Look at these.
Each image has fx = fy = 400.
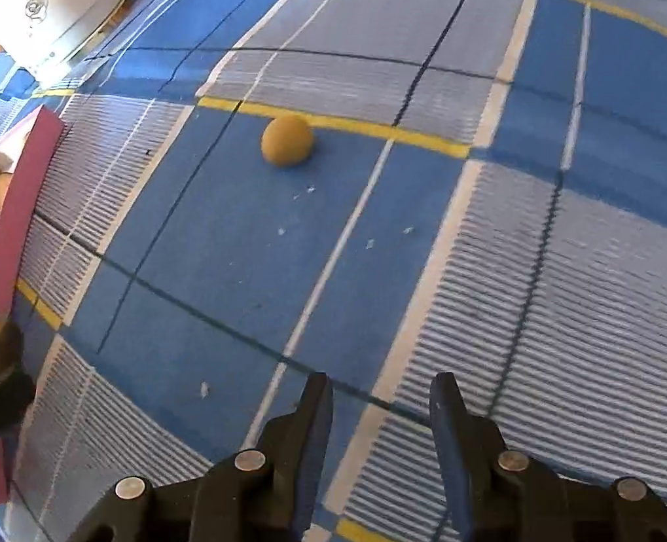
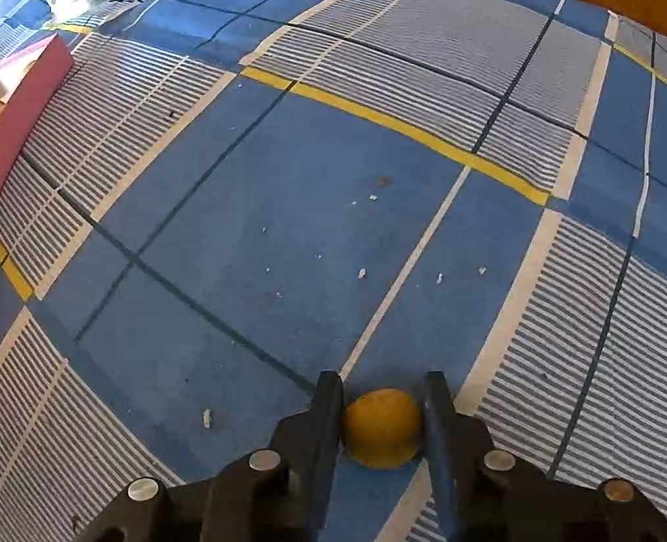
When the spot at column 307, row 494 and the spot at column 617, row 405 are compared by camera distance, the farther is the spot at column 617, row 405.
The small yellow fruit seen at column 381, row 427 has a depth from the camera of 4.1 inches.
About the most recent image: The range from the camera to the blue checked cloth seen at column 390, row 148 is 6.4 inches.
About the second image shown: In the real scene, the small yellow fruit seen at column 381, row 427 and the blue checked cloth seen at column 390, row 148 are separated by 4.4 inches, point to point.
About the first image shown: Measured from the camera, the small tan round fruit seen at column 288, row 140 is 6.8 inches away.
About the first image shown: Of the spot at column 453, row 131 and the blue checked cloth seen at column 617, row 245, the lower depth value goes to the blue checked cloth seen at column 617, row 245.
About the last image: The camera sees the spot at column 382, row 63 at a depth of 7.4 inches.
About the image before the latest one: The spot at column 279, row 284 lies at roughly 6.4 inches from the camera.
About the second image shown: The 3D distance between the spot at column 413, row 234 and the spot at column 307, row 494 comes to 4.0 inches.
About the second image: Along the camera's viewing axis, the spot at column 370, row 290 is 5.4 inches out.
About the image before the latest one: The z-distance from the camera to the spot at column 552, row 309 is 5.1 inches.
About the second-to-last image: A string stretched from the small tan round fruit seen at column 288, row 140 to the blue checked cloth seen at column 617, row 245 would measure 5.7 inches.
